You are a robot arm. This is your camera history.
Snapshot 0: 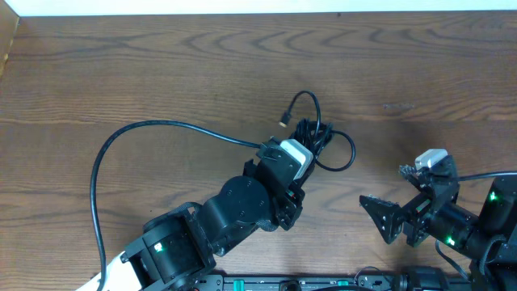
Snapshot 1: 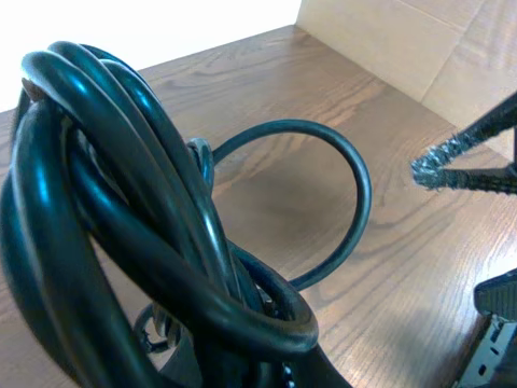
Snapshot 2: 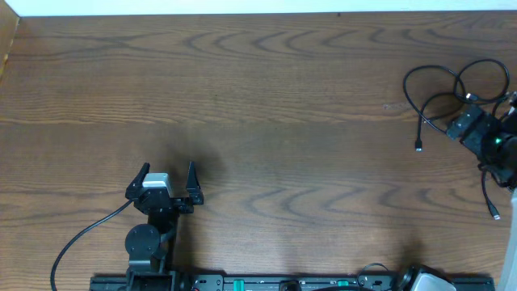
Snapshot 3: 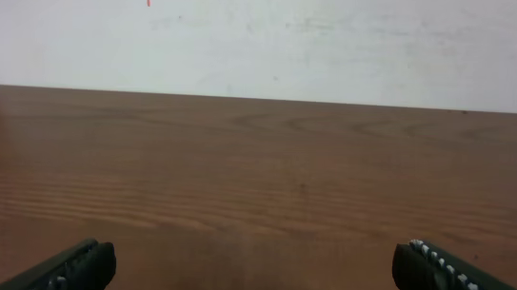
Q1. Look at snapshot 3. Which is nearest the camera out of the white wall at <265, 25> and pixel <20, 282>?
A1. pixel <20, 282>

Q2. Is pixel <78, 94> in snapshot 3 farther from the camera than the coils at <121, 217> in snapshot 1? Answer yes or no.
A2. yes

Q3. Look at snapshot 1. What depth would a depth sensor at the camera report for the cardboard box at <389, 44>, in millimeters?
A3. roughly 833 millimeters

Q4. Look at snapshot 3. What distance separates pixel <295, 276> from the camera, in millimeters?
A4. roughly 279 millimeters

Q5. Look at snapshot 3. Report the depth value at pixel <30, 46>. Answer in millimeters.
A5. roughly 576 millimeters

